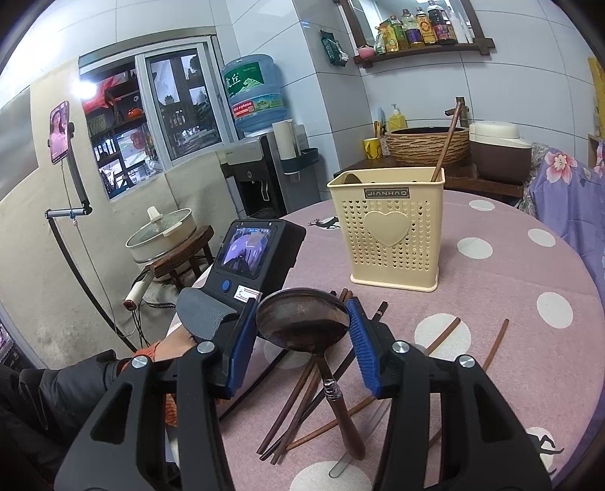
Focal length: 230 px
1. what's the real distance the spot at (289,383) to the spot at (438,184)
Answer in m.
roughly 0.265 metres
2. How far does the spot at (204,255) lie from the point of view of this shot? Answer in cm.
76.3 centimetres, roughly.
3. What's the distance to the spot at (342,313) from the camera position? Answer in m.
About 0.111 metres.
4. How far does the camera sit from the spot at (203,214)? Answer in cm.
111.4 centimetres.
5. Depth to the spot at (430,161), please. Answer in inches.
The spot at (430,161) sits about 28.2 inches away.
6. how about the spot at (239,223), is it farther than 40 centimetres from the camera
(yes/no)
No
